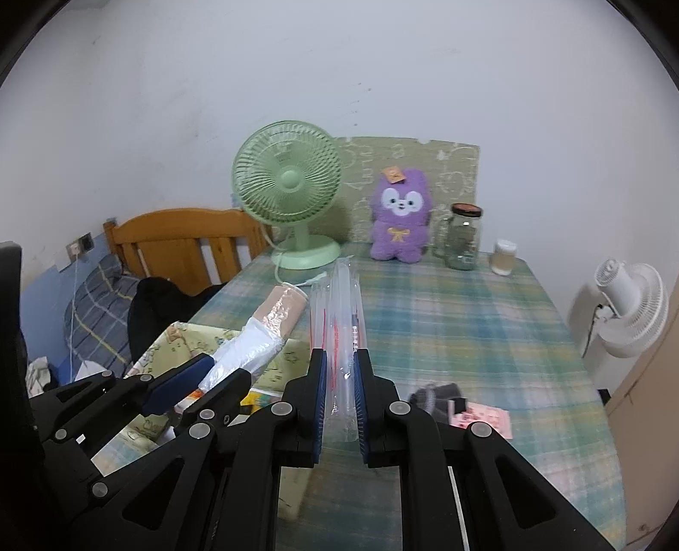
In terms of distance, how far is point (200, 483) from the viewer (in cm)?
4.4

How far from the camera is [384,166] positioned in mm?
600

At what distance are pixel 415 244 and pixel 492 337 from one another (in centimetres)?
27.7

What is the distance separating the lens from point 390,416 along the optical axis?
0.237 ft

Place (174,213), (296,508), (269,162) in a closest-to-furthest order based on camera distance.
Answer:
(296,508)
(269,162)
(174,213)

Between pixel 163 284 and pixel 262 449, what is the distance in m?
0.902

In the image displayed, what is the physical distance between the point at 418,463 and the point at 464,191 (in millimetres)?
652

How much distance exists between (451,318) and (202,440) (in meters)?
0.421

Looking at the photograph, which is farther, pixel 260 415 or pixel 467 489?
pixel 260 415

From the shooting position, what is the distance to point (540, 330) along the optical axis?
0.355 m

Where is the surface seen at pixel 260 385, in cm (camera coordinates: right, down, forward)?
(-9.2, 12.6, 27.7)

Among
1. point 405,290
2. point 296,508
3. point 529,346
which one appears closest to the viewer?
point 296,508

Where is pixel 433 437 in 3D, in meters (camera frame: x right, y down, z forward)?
(0.027, 0.046, 0.062)

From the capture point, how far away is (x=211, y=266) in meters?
0.867

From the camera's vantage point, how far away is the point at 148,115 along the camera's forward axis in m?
0.632

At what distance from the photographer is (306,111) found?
0.568 m

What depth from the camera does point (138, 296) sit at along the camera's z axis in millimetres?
685

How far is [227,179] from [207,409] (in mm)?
750

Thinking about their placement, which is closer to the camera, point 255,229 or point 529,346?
point 529,346

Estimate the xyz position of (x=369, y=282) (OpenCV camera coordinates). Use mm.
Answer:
(60, 13, 523)

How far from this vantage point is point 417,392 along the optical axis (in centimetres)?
25.7

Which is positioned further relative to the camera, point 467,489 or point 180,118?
point 180,118

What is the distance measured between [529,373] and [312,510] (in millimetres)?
327
